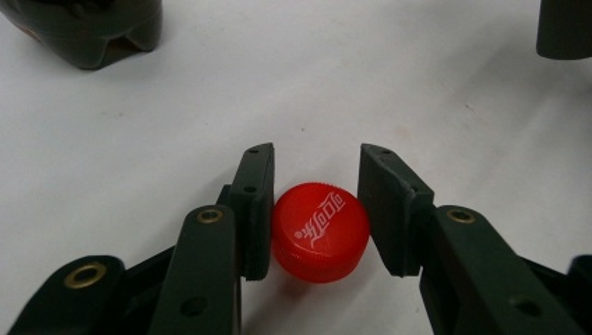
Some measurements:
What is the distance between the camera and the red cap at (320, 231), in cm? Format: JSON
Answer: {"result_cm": 8.5}
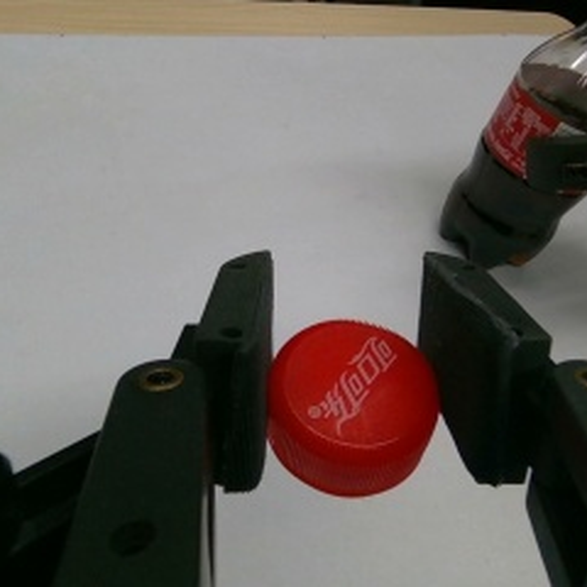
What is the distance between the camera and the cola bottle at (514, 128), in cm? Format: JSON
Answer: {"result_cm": 25.4}
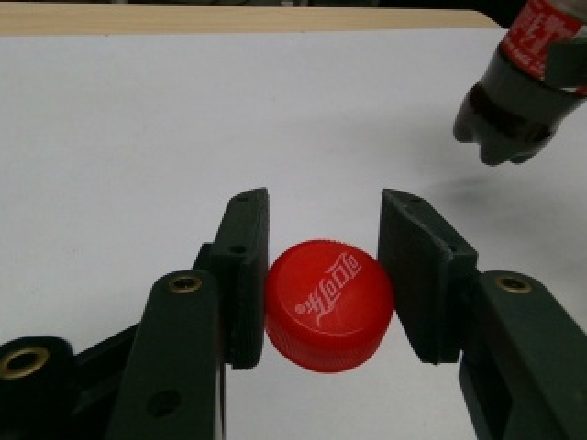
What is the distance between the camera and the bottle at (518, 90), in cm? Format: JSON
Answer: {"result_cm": 24.5}
